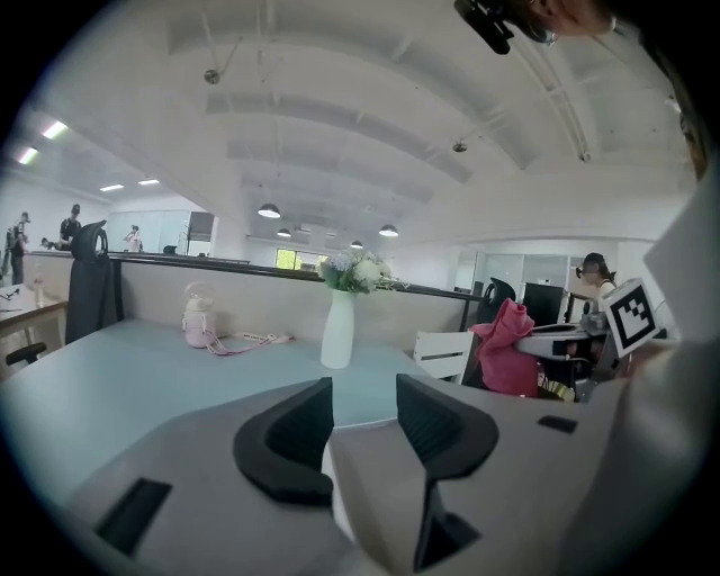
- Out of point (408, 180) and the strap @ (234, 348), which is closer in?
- The strap @ (234, 348)
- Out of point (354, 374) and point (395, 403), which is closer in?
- Point (395, 403)
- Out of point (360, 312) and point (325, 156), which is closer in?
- Point (360, 312)
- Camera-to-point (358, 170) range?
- 3.44 m
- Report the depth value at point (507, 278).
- 3.52 m
